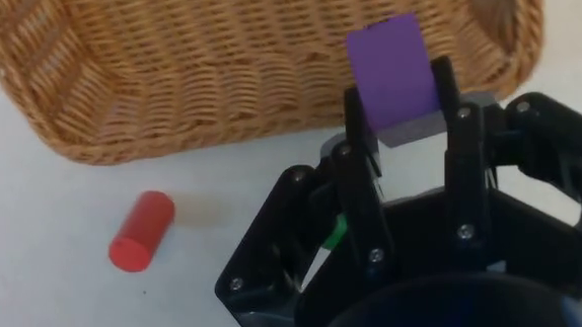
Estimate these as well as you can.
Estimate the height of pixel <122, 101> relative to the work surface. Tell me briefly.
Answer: Pixel <122, 101> is 18 millimeters above the work surface.
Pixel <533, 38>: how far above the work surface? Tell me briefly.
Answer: Pixel <533, 38> is 54 millimeters above the work surface.
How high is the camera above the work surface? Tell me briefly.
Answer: The camera is 376 millimeters above the work surface.
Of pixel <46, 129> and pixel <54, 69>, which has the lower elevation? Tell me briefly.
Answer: The one that's lower is pixel <54, 69>.
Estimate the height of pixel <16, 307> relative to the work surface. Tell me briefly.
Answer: Measured up from the work surface, pixel <16, 307> is at 0 millimeters.
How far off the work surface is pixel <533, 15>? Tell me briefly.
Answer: Pixel <533, 15> is 54 millimeters above the work surface.
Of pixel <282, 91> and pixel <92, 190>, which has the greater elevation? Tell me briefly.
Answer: The one that's higher is pixel <282, 91>.
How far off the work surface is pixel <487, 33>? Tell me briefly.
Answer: Pixel <487, 33> is 25 millimeters above the work surface.
